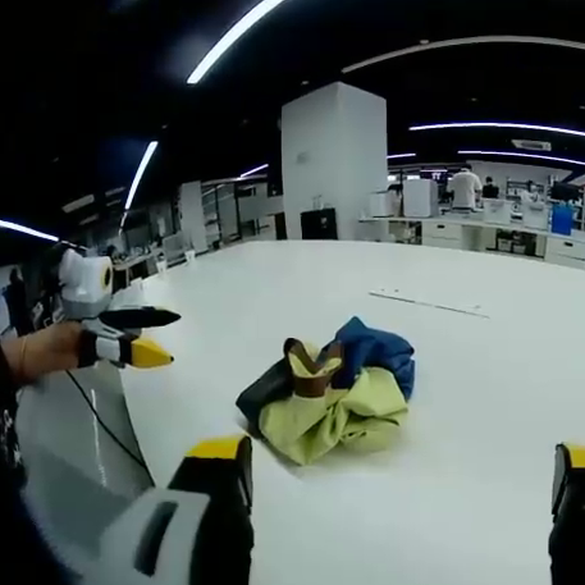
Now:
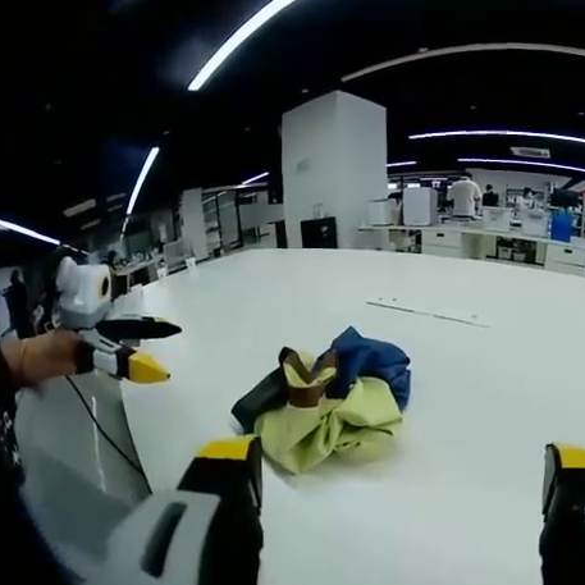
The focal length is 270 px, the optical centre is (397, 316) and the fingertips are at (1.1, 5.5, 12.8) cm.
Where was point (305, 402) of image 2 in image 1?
[311, 392]
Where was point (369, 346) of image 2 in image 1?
[373, 337]
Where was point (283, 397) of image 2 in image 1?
[288, 387]
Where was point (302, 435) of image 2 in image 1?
[308, 426]
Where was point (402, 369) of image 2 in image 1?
[406, 359]
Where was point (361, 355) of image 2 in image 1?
[365, 345]
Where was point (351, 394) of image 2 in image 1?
[356, 385]
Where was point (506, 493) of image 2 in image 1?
[512, 487]
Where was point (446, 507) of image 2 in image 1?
[452, 498]
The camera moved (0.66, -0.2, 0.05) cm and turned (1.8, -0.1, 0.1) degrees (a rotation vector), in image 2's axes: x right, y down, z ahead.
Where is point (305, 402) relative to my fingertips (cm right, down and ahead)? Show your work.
In image 1: (311, 392)
Lens distortion: small
Corrected for the turn = (311, 392) rotated by (-1.8, 0.1, -0.1) degrees = (311, 401)
Parallax in x = 311 - 305 = 6 px, too small to triangulate
Depth: about 23.3 cm
Right of the camera: about -8.7 cm
Down from the camera: about 8.0 cm
Offset = (right, down, depth) - fingertips = (-8.7, 8.0, 23.3) - (1.1, 5.5, 12.8) = (-9.8, 2.5, 10.5) cm
Between the fingers? no
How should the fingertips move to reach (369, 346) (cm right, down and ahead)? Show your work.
In image 1: (373, 337)
Lens distortion: small
Corrected for the turn = (373, 337) rotated by (-1.8, 0.1, -0.1) degrees = (373, 346)
Parallax in x = 373 - 369 = 4 px, too small to triangulate
Depth: about 33.1 cm
Right of the camera: about -3.6 cm
Down from the camera: about 3.8 cm
Offset = (right, down, depth) - fingertips = (-3.6, 3.8, 33.1) - (1.1, 5.5, 12.8) = (-4.7, -1.7, 20.3) cm
Between the fingers? no
